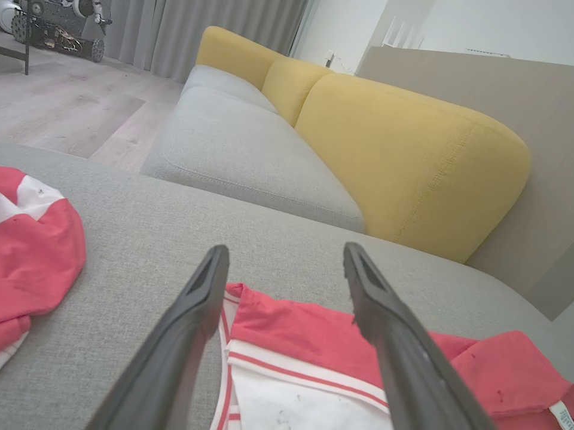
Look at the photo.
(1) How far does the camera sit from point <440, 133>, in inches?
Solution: 28.2in
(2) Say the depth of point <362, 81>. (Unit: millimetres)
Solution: 1224mm
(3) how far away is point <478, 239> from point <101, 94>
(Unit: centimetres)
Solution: 222.7cm
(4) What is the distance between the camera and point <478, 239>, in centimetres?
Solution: 81.3cm
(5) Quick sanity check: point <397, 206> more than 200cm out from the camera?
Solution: no
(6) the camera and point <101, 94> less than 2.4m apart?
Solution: yes
